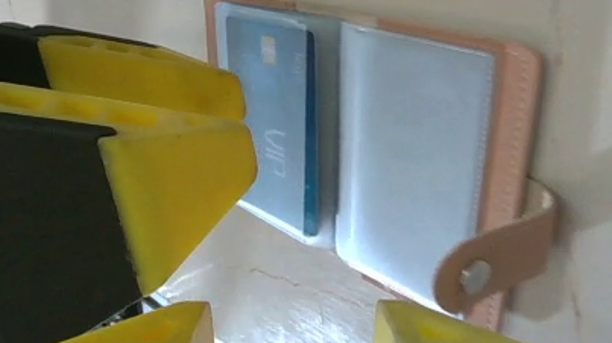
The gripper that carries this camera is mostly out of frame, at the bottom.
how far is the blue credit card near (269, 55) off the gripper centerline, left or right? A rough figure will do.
Should be 9 millimetres to the left.
